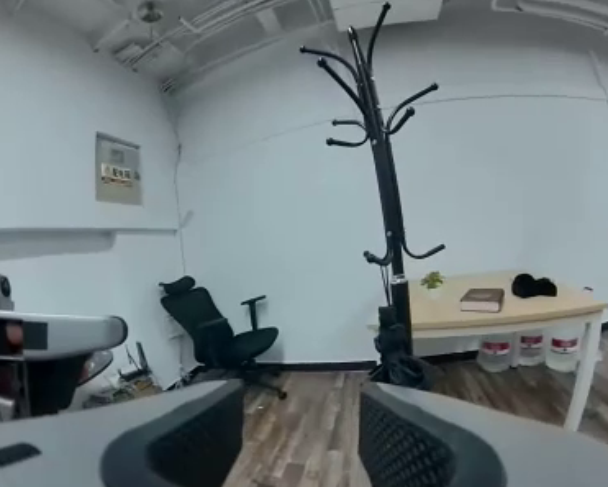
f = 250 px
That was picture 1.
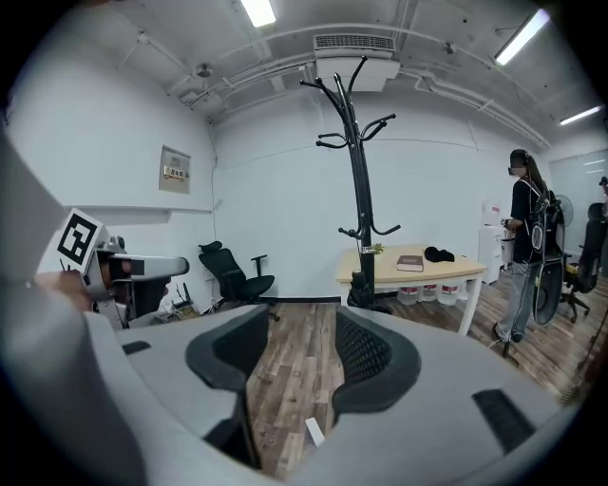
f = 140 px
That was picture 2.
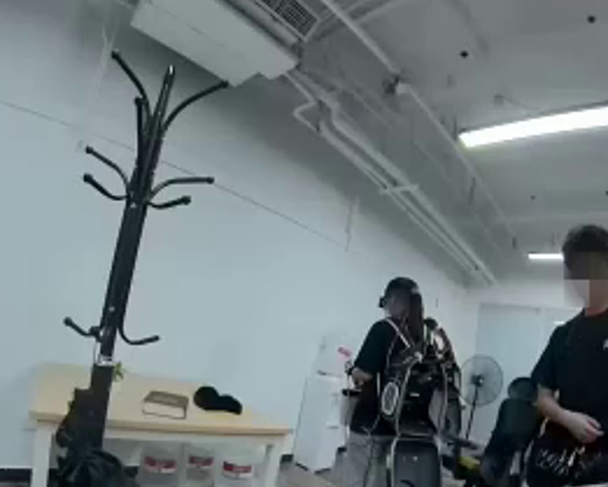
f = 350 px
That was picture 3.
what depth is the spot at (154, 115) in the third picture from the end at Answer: 2.09 m
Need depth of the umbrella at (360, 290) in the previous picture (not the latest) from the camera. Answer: 0.44 m
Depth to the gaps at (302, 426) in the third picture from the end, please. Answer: 1.28 m
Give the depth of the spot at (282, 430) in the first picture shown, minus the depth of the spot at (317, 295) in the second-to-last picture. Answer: -0.60 m
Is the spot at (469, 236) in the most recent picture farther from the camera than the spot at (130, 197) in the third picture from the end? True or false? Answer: true
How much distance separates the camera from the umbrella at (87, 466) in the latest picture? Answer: 0.50 m
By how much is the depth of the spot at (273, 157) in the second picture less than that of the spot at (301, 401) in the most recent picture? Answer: 1.19 m
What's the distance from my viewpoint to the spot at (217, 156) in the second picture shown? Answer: 1.90 m
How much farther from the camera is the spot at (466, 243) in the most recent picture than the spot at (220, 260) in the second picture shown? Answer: 2.79 m
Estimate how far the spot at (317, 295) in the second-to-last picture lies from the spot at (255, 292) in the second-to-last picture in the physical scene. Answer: 0.86 m
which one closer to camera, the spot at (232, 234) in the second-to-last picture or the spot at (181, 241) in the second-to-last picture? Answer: the spot at (181, 241) in the second-to-last picture
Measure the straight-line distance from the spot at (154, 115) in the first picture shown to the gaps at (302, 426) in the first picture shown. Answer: 2.91 m
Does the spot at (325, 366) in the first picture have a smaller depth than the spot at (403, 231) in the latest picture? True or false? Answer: true
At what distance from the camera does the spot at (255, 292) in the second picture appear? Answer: 1.41 m
